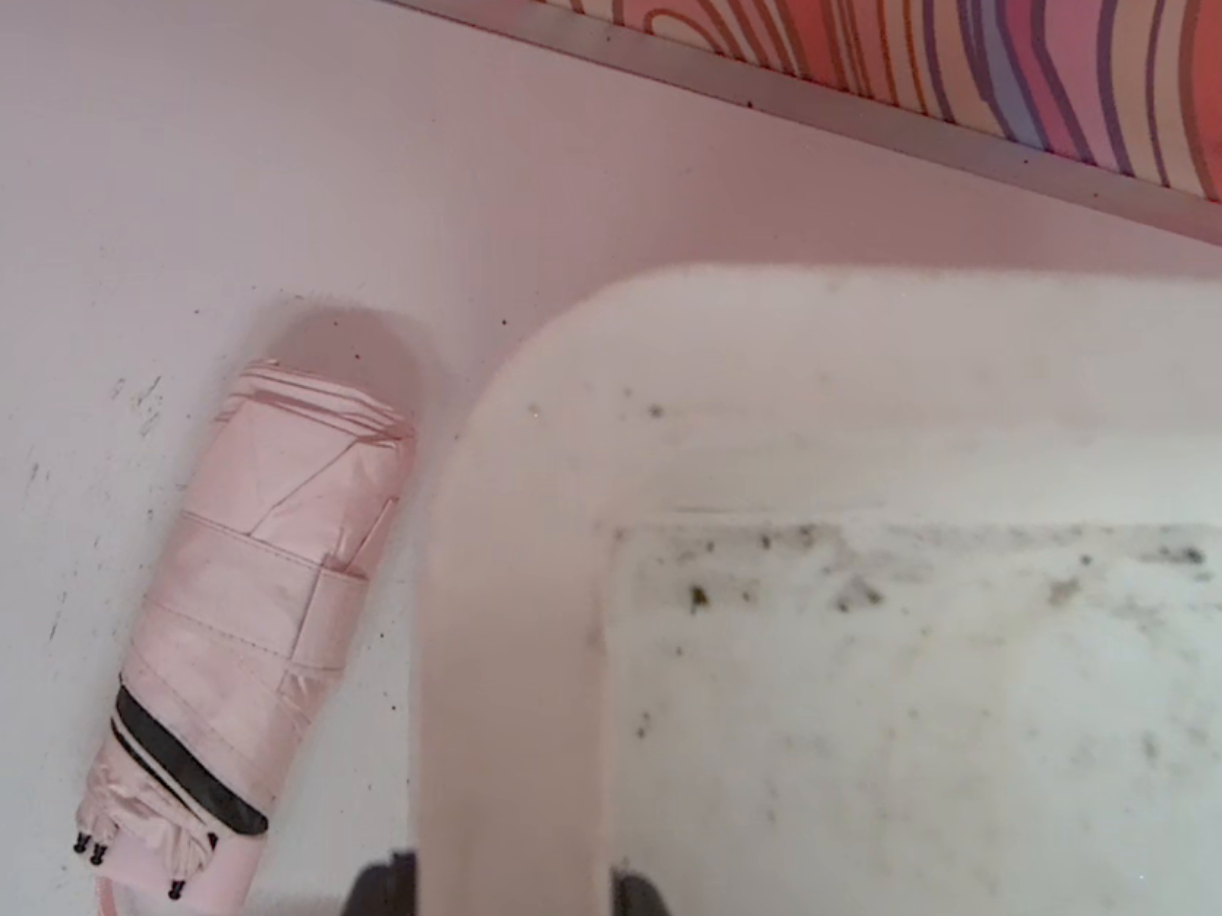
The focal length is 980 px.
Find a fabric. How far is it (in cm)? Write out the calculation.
Pixel: (252, 606)
Endpoints: (144, 603), (340, 671)
Apparent span = sqrt((340 - 144)^2 + (671 - 603)^2) = 207 px
Physical span: about 6.4 cm
Depth = focal length * physical span / apparent span = 980 * 6.4 / 207 = 30.3 cm
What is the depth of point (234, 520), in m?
0.308
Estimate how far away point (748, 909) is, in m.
0.102
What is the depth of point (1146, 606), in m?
0.115
